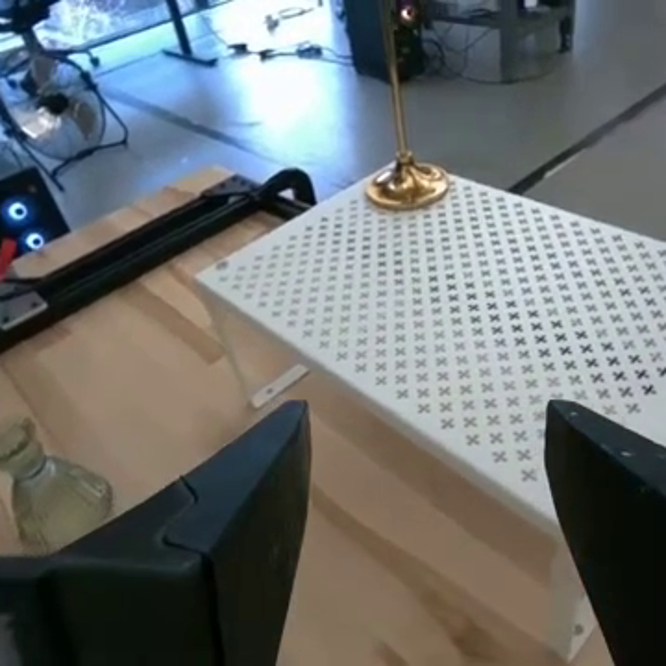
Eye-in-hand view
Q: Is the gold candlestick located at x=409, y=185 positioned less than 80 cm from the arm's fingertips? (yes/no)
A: Yes
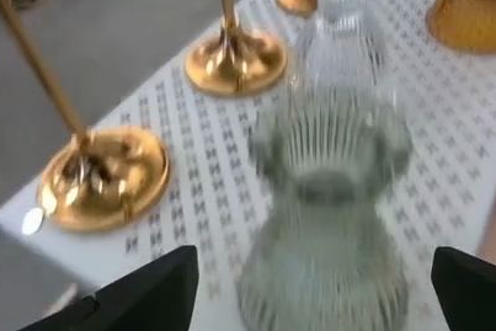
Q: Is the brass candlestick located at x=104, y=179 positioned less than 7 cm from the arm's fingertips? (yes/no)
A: No
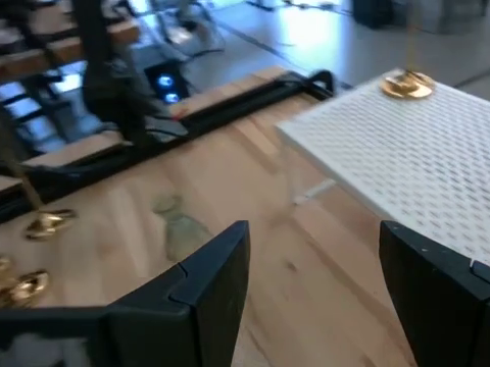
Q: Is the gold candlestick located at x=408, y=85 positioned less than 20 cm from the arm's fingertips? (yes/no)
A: No
